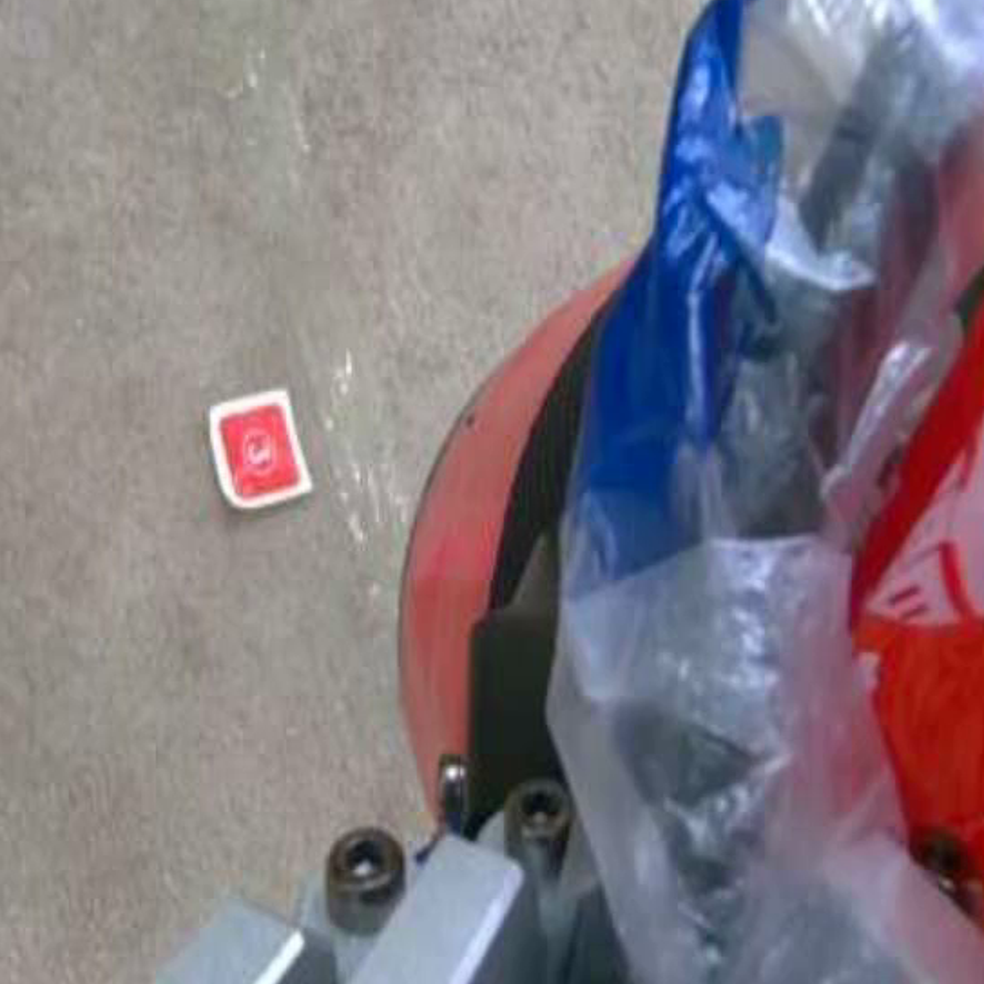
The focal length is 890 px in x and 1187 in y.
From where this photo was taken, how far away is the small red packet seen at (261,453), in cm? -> 50.2 centimetres
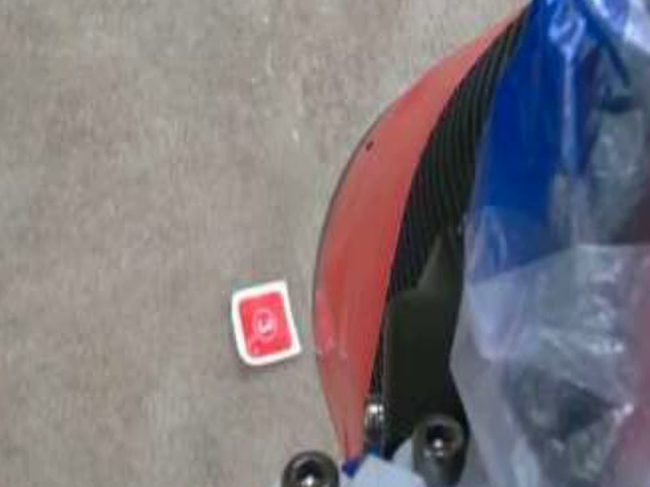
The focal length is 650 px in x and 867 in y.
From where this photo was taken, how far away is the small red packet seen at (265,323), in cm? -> 52.4 centimetres
